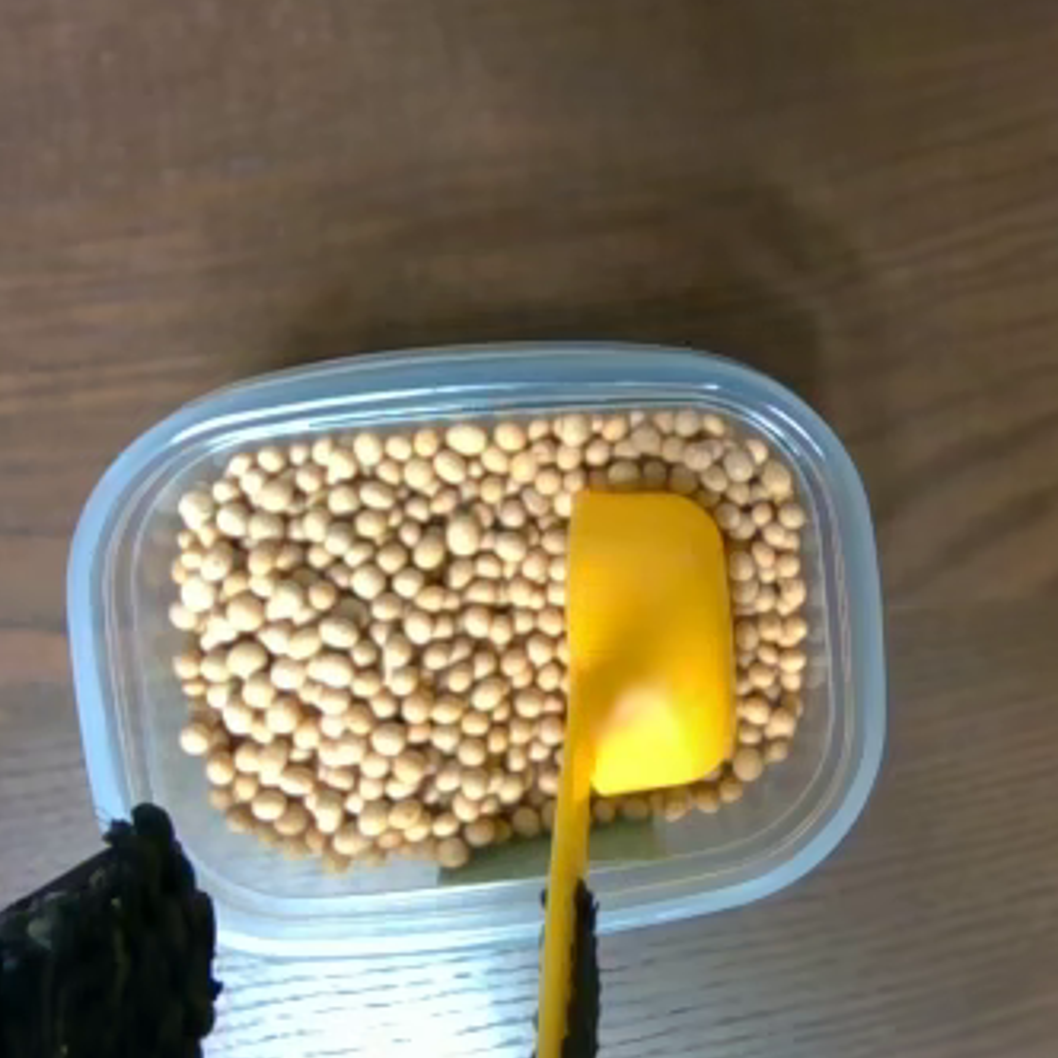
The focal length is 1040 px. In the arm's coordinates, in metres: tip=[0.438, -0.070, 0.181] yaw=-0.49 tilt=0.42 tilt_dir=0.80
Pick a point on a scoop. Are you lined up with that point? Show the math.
Scoop: pixel (645, 581)
Going straight down, the gripper lands at: (612, 670)
Error right in the image ≈ 0.006 m
Error up in the image ≈ 0.018 m
Image right, in the arm's axes = (cos(yaw), sin(yaw)) = (cos(-0.49), sin(-0.49)) = (0.882, -0.471)
Image up, in the arm's axes = (-sin(yaw), cos(yaw)) = (0.471, 0.882)
Move = error right × image right + error up × image up = 0.006 × (0.882, -0.471) + 0.018 × (0.471, 0.882) = (0.014, 0.013) m
Goal = tip + move = (0.438, -0.070) + (0.014, 0.013) = (0.452, -0.057) m
Length of the move = √(0.014² + 0.013²) = 0.019 m
Lined up (within 0.02 m)? 0.019 < 0.02, so yes
